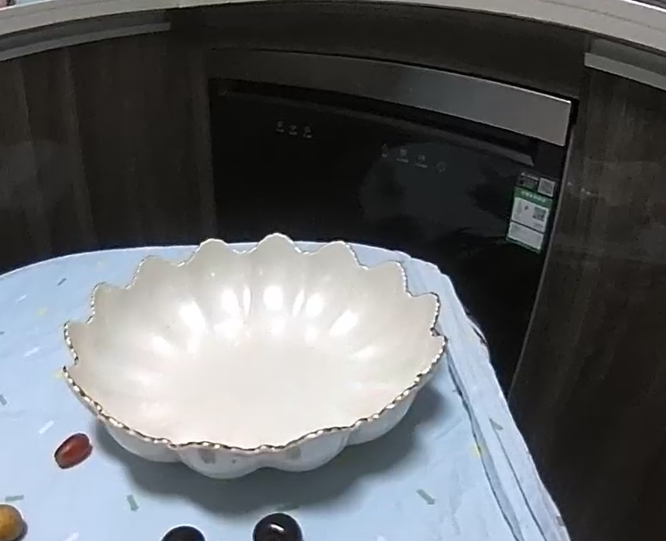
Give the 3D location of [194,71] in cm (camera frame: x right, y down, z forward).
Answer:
(-22.1, -34.8, 86.6)

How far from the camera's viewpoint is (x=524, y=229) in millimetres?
574

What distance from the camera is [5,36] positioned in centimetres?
61.7

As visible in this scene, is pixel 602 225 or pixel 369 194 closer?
pixel 602 225

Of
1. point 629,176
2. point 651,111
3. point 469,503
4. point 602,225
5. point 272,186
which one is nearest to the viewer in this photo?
point 469,503

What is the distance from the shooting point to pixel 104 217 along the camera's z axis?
850 millimetres

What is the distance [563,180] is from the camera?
52.5 centimetres

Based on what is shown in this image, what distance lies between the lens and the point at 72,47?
2.306 ft

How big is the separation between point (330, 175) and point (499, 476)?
0.510 m

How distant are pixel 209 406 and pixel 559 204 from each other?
0.401 m

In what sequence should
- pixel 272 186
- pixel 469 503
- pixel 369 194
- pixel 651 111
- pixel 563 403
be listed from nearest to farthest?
pixel 469 503 → pixel 651 111 → pixel 563 403 → pixel 369 194 → pixel 272 186

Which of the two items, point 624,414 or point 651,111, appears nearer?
point 651,111

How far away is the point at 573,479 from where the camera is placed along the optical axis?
0.604 metres

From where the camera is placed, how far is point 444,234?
0.653 m

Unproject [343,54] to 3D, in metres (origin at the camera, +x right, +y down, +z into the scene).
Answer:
(0.018, -0.280, 0.664)

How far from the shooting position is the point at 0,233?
711 mm

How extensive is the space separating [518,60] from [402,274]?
268 mm

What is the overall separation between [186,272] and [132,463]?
202mm

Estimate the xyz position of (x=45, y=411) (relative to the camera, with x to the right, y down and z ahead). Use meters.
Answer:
(-0.231, 0.104, 0.382)

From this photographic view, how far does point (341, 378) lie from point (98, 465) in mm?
199

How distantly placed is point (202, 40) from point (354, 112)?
329 millimetres

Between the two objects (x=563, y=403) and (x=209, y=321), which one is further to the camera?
(x=563, y=403)

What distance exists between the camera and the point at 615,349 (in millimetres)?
527
